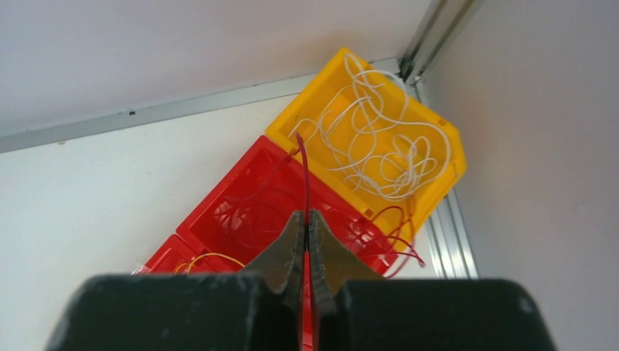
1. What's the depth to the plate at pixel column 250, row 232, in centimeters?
Can't see any plate
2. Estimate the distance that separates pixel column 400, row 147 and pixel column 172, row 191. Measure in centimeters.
27 centimeters
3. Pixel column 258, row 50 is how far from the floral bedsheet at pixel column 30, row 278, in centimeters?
Floral bedsheet not visible
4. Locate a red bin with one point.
column 219, row 219
